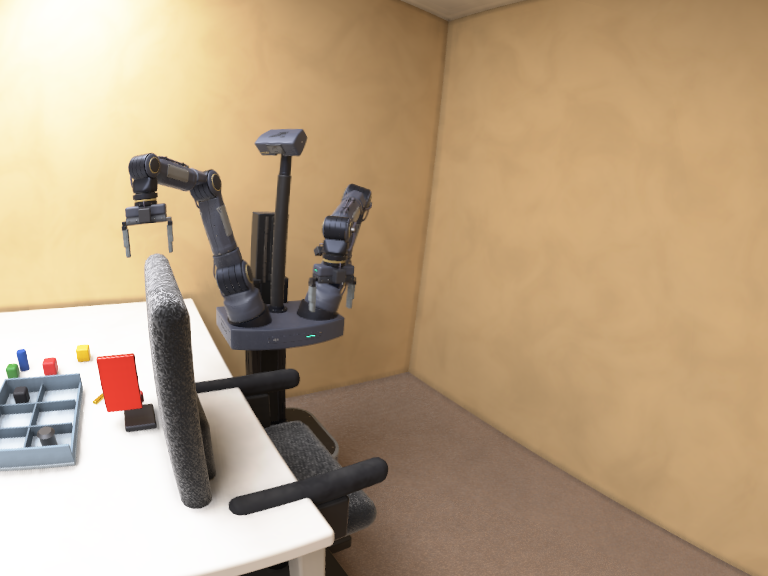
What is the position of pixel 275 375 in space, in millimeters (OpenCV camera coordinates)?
(-356, 287, 1240)

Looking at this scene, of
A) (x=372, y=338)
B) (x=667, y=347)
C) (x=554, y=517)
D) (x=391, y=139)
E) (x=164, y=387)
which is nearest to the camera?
(x=164, y=387)

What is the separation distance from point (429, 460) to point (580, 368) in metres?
0.947

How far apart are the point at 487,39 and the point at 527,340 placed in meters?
1.915

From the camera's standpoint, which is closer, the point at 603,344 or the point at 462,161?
the point at 603,344

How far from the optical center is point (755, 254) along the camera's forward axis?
110.0 cm

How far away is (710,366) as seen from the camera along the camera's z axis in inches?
50.55

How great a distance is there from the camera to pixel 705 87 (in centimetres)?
116.6

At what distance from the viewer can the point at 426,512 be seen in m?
1.610

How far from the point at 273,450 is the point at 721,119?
6.793ft

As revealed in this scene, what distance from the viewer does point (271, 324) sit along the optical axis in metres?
1.383

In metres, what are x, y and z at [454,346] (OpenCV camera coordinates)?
(0.479, 0.397, 2.628)

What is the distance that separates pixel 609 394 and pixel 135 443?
1.988 m

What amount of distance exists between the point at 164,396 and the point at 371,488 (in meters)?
1.436

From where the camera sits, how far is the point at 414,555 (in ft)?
4.440

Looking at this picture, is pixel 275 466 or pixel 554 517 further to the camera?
pixel 554 517

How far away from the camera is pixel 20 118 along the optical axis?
1.170 metres

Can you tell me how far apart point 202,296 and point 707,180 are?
2.541 metres

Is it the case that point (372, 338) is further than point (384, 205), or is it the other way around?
point (372, 338)

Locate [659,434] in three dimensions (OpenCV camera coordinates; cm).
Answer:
(131.8, 70.1, 147.5)

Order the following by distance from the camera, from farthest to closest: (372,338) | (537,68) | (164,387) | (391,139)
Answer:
(372,338)
(391,139)
(537,68)
(164,387)

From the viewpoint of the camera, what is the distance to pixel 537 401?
2.086m

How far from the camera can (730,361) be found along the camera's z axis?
1.205 metres
